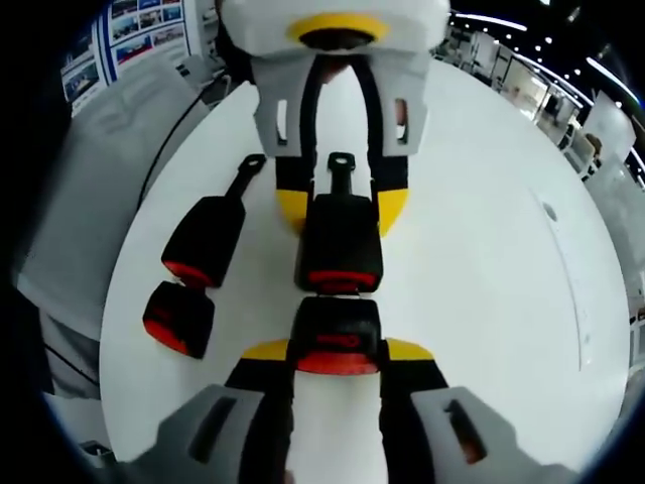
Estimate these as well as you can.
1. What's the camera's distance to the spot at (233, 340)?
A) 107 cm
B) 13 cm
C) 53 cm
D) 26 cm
B
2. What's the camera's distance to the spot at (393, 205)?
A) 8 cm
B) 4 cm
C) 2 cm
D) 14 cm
D
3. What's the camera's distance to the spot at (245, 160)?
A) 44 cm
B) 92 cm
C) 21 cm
C
